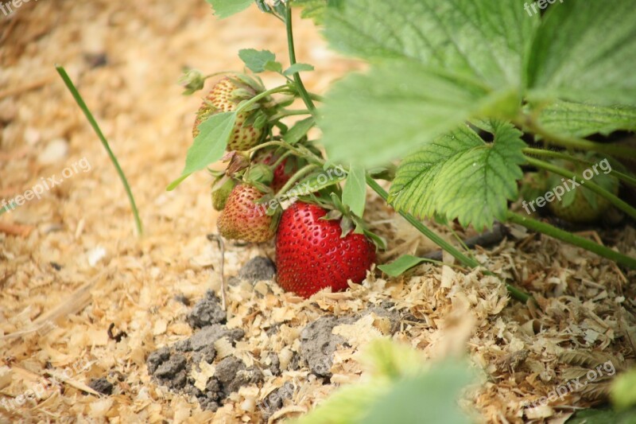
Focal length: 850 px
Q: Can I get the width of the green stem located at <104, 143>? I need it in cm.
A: About 0.2 cm.
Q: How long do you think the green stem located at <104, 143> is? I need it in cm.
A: About 7.3 cm.
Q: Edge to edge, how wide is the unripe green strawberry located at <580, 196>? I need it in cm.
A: About 2.6 cm.
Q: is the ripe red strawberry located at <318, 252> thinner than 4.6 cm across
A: Yes.
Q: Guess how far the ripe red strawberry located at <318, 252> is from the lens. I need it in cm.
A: About 30.4 cm.
